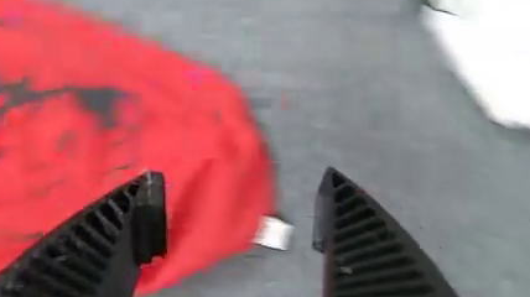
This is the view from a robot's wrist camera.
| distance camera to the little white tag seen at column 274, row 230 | 33.4 centimetres. |
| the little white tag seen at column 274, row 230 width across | 2.0 centimetres. |
